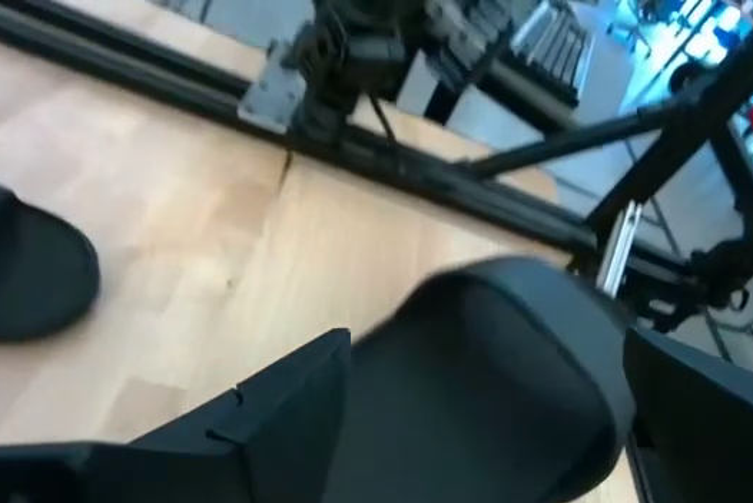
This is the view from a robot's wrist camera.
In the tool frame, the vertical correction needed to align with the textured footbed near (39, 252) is 3.8 centimeters down.
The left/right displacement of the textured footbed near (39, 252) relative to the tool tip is 26.9 centimeters left.
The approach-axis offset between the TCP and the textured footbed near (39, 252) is 17.8 centimeters.
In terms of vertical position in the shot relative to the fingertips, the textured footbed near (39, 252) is further up.
